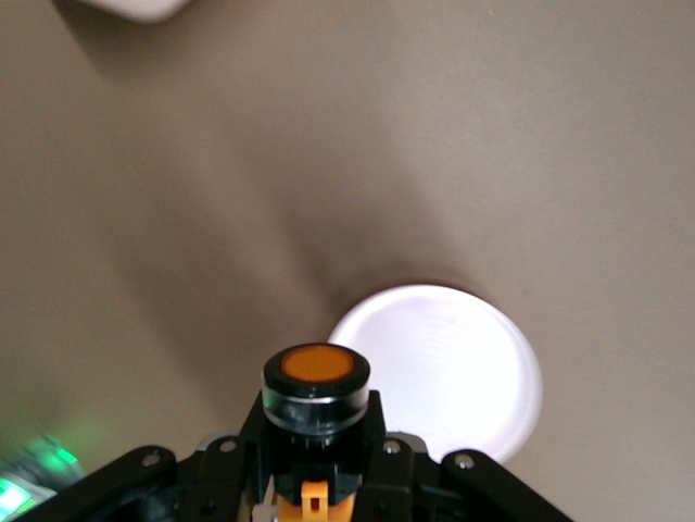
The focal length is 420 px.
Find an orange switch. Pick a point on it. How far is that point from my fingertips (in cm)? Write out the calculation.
Where the fingertips would meet: pixel (322, 416), depth ≈ 16.4 cm
Orange switch: pixel (317, 396), depth ≈ 12.1 cm
Ahead = object depth − fingertip depth = 12.1 − 16.4 = -4.3 cm
Right of the fingertips ≈ 0.1 cm
Down from the fingertips ≈ -2.1 cm
Distance = √(ahead² + right² + down²) = √((-4.3)² + 0.1² + (-2.1)²) = 4.8 cm
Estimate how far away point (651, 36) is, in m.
0.30
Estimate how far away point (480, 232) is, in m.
0.35
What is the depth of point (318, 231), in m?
0.38
